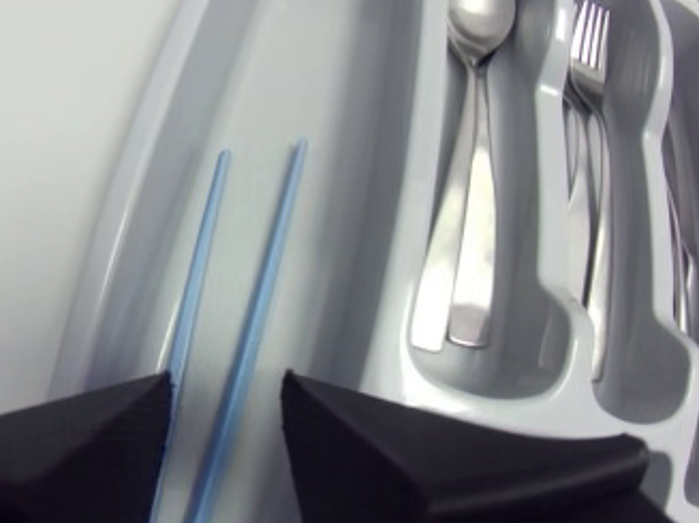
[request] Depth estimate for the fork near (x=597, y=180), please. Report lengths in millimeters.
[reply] 216
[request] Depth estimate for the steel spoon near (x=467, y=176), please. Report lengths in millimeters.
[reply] 201
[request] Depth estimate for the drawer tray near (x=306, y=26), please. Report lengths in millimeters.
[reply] 215
